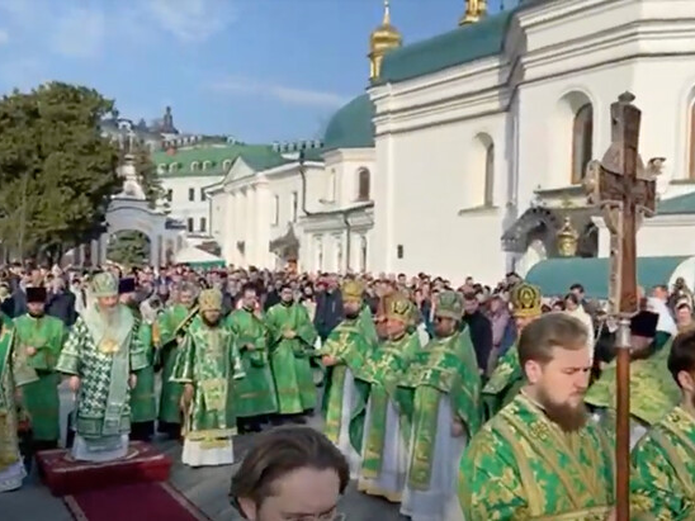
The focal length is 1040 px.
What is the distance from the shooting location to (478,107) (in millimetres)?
30201

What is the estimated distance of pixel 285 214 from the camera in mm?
52760

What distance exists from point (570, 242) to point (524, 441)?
64.6 feet

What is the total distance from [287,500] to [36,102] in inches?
1445

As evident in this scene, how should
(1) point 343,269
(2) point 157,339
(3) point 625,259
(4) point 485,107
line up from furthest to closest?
(1) point 343,269 > (4) point 485,107 > (2) point 157,339 > (3) point 625,259

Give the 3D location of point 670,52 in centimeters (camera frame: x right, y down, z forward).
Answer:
(660, -425, 2130)

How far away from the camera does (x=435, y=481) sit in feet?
25.9

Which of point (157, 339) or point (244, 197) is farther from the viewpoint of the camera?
point (244, 197)

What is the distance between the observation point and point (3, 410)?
7891mm

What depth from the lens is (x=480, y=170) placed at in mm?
30717

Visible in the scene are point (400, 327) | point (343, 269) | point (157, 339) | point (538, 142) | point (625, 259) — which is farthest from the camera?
point (343, 269)

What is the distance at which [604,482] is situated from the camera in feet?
12.2

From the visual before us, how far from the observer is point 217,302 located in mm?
10225

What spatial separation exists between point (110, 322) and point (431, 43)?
25843mm

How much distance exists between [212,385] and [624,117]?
6.83 meters

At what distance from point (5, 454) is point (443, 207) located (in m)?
25.0

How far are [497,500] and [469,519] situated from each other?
151 millimetres

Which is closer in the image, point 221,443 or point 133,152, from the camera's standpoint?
point 221,443

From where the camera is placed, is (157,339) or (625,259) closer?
(625,259)

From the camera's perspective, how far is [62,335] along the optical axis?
32.4 ft

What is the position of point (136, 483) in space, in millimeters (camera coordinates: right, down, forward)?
(-1888, 1996, 9275)

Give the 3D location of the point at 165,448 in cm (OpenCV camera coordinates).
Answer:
(-195, 201, 1110)

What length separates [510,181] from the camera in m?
28.0
